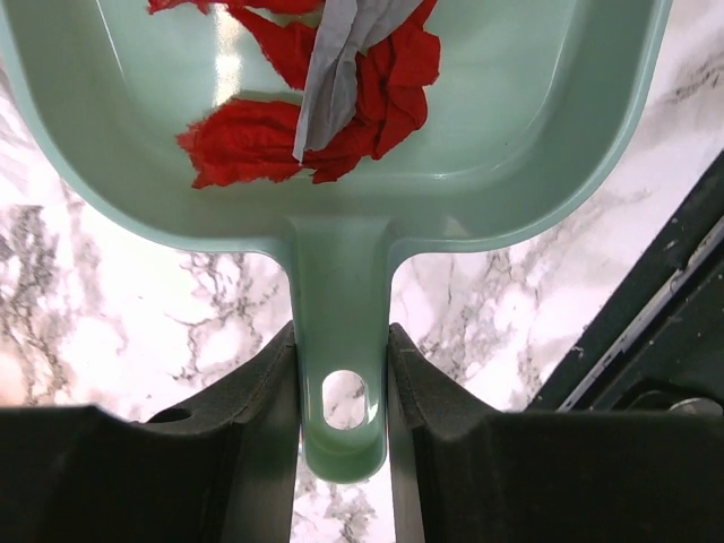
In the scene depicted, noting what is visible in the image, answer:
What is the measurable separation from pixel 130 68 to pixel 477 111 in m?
0.096

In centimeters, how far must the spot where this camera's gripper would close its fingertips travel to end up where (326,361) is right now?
2.6

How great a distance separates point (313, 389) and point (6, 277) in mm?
233

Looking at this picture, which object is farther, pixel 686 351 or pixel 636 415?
pixel 686 351

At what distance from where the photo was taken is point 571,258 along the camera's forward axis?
0.695 ft

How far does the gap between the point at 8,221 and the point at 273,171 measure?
0.193 metres

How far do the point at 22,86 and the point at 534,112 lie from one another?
127 mm

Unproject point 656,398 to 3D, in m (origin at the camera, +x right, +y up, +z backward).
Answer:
(0.171, -0.072, -0.257)

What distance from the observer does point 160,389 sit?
30.0 cm

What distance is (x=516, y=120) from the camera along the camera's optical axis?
12.9cm

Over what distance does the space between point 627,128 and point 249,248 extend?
0.309 feet

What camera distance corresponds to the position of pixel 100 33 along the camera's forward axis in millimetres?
111

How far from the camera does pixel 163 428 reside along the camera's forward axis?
0.064 metres

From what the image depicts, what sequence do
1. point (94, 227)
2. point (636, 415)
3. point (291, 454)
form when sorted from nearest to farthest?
point (636, 415) → point (291, 454) → point (94, 227)

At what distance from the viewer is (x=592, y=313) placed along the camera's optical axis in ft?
0.754

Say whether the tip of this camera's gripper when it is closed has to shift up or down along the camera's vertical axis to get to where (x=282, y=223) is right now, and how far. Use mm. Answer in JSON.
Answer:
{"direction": "up", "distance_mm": 33}

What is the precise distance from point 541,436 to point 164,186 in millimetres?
116

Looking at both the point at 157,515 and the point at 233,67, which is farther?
the point at 233,67

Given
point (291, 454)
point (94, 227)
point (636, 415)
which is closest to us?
point (636, 415)

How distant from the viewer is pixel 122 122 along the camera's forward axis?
0.117 meters

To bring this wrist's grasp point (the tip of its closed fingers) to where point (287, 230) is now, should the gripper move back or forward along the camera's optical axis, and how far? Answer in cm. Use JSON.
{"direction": "back", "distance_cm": 3.4}

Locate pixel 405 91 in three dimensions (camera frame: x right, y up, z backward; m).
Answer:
(0.010, 0.046, -0.110)

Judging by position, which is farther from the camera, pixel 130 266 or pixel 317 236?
pixel 130 266

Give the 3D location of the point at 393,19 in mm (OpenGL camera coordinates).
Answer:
(6, 59, -100)

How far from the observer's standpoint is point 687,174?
184mm

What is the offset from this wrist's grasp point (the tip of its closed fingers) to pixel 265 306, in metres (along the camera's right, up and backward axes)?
(-0.049, 0.002, -0.098)

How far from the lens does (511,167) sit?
5.07 inches
